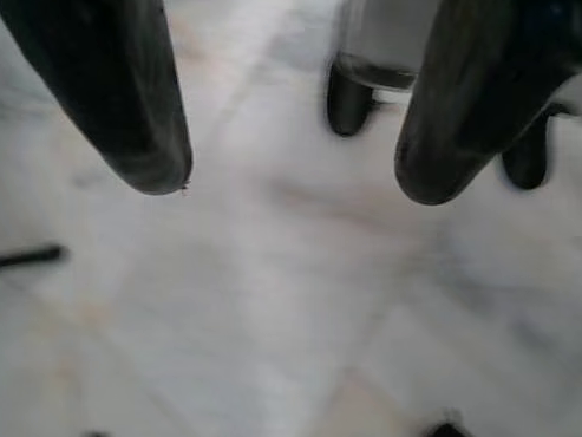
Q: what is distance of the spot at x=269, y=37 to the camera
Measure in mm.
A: 604
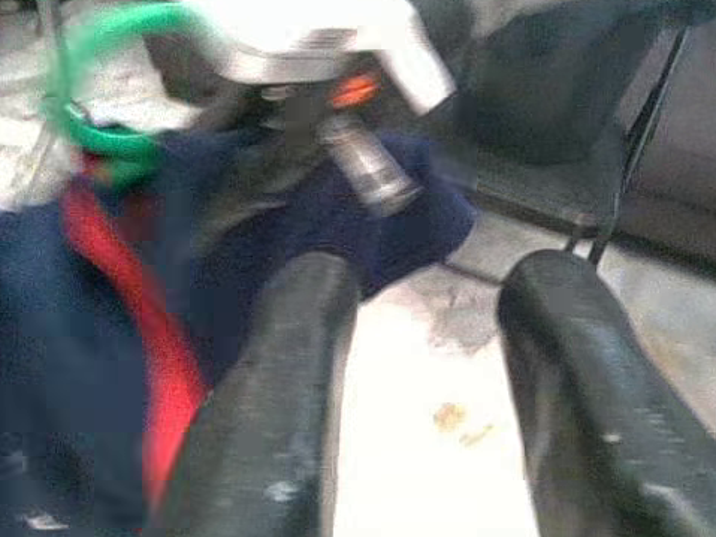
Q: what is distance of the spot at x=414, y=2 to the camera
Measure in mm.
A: 195
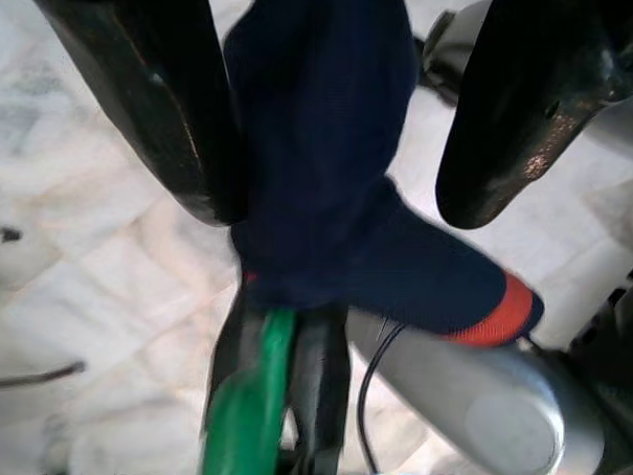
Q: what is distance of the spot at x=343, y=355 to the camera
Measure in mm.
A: 124
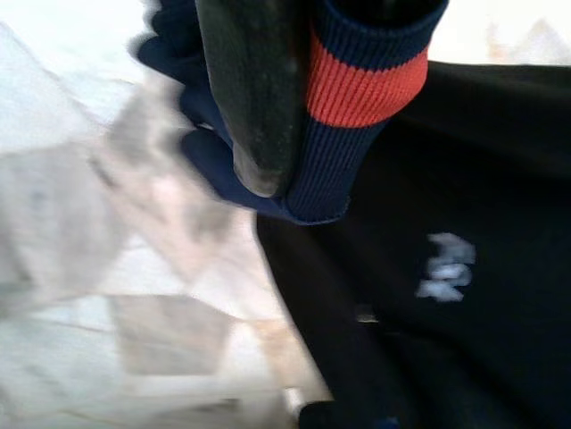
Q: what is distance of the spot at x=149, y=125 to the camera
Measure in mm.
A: 639
